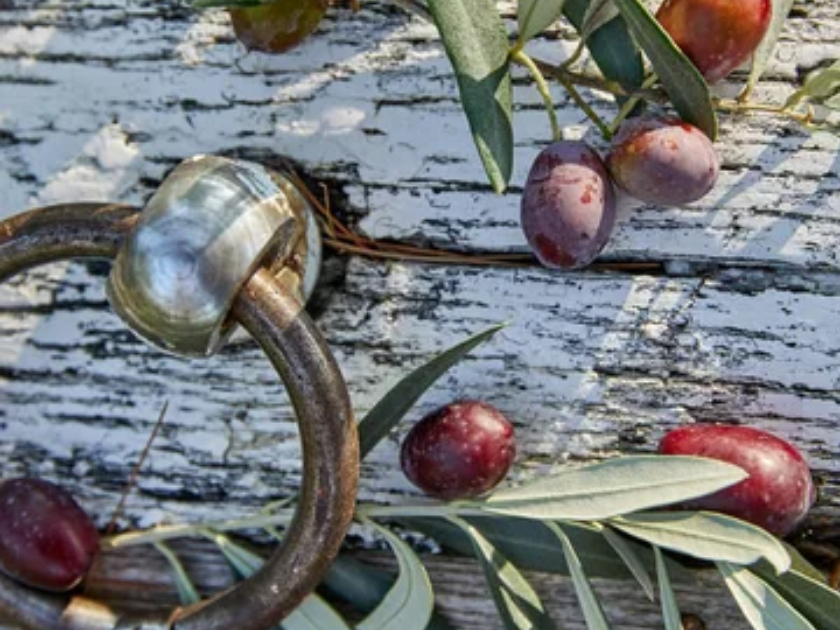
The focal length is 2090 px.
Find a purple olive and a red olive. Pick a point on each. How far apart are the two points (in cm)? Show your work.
Purple olive: pixel (568, 206), depth: about 33.4 cm
Red olive: pixel (764, 470), depth: about 34.6 cm
Difference across the image: about 5.5 cm
Depth difference = 34.6 - 33.4 = 1.2 cm
Total distance = sqrt(difference across the image^2 + depth difference^2) = sqrt(5.5^2 + 1.2^2) = 5.6 cm
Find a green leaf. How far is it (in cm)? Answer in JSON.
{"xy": [463, 26], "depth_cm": 33.4}
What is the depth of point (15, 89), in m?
0.37
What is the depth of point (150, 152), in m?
0.37
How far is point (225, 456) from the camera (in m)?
0.38
